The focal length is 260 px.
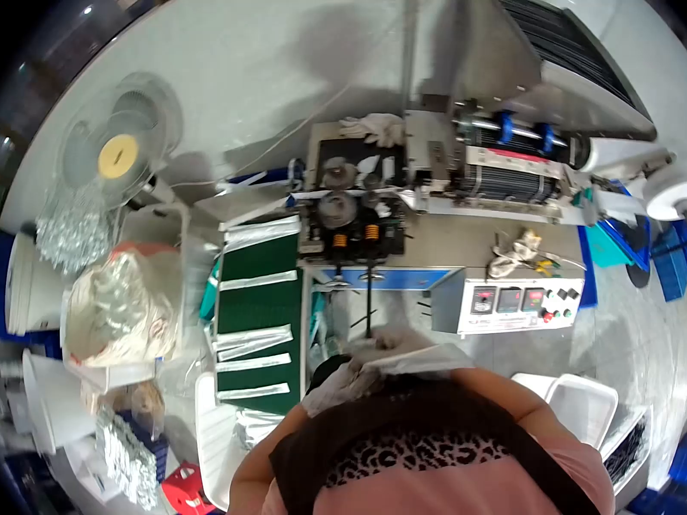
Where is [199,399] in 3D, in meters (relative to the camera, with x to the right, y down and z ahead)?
(-0.569, 0.534, 0.798)

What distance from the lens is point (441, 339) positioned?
108.4 cm

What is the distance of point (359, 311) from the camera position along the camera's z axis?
1225mm

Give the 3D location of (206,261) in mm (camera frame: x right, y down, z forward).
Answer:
(-672, 8, 1167)

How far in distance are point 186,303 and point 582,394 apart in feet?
6.307

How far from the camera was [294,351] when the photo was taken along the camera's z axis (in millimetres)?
761

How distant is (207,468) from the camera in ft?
2.356

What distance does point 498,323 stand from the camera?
645 millimetres

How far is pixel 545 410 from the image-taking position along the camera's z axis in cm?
24.0

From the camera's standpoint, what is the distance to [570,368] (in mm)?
963

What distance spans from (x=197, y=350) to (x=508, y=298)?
4.844 ft

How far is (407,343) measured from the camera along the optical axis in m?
0.318

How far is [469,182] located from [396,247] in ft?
0.804

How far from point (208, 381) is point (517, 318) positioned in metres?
1.106

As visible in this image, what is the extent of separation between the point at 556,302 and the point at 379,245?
574mm

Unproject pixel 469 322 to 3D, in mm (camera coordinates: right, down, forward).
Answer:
(348, 179, 656)

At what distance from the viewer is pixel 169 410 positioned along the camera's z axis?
1161 millimetres
